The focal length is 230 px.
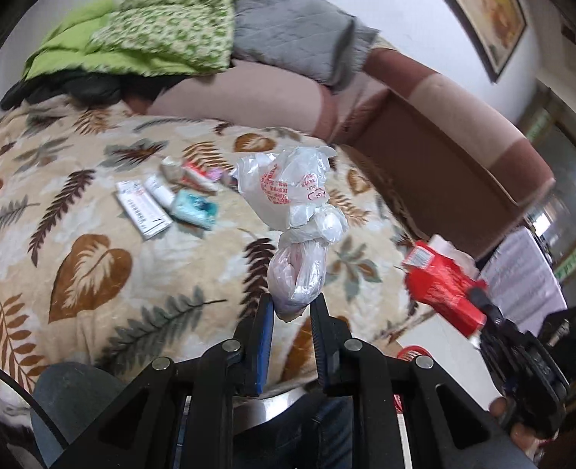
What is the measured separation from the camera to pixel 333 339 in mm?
82

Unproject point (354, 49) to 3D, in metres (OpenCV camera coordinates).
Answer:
(0.259, -0.730, 0.677)

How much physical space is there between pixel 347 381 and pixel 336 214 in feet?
0.268

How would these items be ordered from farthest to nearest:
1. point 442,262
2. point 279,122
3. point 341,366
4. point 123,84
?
point 279,122 → point 123,84 → point 442,262 → point 341,366

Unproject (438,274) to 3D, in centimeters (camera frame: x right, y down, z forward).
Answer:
(11.7, 3.0, 15.1)

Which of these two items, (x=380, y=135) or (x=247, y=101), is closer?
(x=247, y=101)

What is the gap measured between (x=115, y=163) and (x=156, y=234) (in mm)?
213

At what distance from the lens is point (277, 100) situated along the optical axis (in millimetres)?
719

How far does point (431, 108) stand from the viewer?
631 millimetres

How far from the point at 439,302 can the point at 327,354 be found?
0.098m

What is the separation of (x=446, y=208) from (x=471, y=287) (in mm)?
641

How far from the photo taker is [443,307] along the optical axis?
122mm

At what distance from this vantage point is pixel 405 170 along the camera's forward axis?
30.77 inches

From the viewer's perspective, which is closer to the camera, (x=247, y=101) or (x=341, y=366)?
(x=341, y=366)

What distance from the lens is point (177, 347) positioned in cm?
23.7

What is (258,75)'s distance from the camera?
0.664m

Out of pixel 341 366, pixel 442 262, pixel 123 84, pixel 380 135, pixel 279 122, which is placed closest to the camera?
pixel 341 366

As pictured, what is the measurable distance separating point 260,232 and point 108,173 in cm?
32.7

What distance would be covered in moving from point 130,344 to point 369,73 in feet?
4.019

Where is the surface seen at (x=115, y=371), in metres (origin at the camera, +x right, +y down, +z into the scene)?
(-0.207, 0.160, 0.183)

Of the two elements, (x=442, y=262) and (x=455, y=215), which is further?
(x=455, y=215)

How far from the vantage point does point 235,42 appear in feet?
1.809

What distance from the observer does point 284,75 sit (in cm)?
72.6
